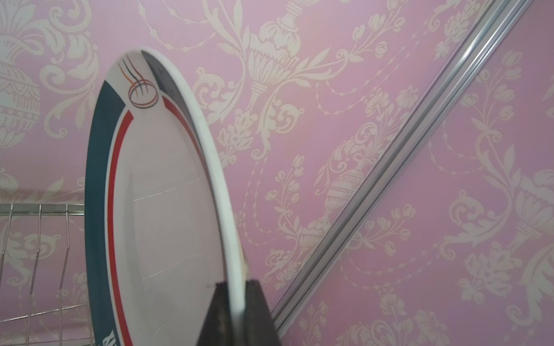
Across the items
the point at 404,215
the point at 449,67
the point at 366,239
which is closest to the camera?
the point at 449,67

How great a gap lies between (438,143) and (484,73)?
0.125m

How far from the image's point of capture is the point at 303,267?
69.3 centimetres

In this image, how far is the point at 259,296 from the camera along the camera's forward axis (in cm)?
8.9

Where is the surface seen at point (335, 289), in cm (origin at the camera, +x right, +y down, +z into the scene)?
(11.8, 23.0, 66.8)

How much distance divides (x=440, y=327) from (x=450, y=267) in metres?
0.087

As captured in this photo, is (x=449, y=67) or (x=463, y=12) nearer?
(x=463, y=12)

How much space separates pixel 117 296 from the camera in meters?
0.191

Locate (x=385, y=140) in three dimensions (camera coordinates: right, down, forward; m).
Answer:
(0.198, -0.061, 0.564)

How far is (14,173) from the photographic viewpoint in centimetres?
29.7

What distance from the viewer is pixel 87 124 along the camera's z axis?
30.4 cm

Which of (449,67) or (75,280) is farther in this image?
(449,67)

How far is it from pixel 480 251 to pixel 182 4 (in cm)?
53.0

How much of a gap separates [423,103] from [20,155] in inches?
24.28

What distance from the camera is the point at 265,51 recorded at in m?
0.355

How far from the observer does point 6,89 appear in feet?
0.810

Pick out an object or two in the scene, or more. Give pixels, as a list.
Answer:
- teal-rimmed plate [163, 204]

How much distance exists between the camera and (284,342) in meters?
0.756
